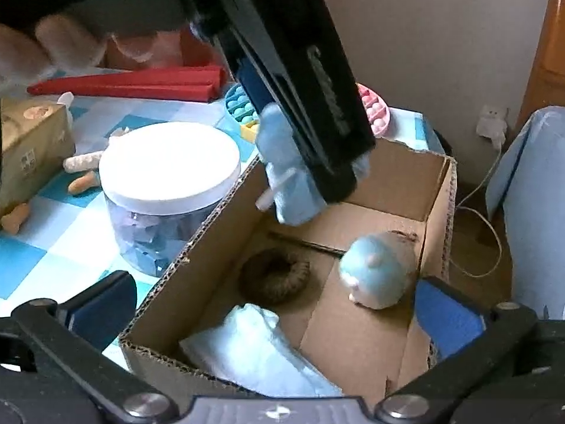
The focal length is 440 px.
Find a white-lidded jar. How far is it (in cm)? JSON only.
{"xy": [163, 174], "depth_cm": 26.9}
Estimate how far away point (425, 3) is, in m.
1.021
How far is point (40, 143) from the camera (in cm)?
34.4
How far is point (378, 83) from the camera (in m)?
1.171
